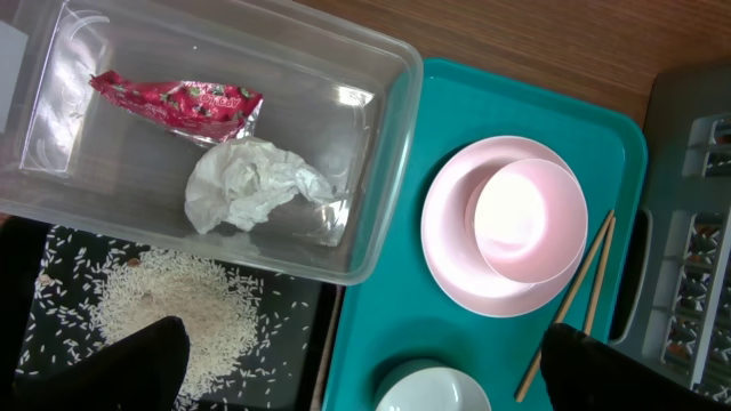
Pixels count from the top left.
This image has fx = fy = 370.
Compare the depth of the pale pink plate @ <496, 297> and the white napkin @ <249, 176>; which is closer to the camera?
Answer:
The closer one is the white napkin.
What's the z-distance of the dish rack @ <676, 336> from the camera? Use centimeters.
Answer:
I'd say 35.3 cm.
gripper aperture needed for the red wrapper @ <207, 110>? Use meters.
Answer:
Probably around 0.041 m.
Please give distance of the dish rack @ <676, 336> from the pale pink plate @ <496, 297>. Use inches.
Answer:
Approximately 6.6 in.
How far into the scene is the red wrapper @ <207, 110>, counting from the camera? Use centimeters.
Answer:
Its depth is about 32.1 cm.
